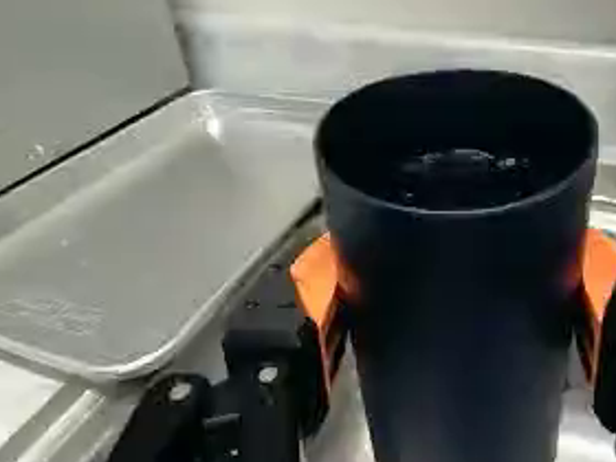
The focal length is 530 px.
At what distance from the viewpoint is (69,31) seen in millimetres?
474

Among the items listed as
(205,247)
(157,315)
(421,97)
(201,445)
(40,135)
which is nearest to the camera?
(201,445)

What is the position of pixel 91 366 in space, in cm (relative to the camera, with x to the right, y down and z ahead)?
(-10.3, 6.5, 31.9)

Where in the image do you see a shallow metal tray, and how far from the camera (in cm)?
(148, 229), 46.0 cm

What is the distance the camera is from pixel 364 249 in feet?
0.36

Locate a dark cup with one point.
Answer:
(454, 366)

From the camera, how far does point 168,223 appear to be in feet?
1.52

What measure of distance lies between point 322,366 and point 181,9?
0.58 m

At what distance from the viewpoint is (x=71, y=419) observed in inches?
12.85

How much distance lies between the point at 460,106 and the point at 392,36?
37.1 centimetres

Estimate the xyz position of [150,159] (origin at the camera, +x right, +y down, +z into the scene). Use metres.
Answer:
(-0.144, -0.072, 0.557)

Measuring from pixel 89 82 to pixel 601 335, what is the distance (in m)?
0.48

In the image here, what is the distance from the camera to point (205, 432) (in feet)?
0.44

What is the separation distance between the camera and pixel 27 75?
458mm

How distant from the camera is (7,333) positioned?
37.0 centimetres

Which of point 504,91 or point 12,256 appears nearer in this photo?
point 504,91

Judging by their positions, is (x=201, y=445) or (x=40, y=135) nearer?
(x=201, y=445)

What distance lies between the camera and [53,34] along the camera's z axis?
465 mm
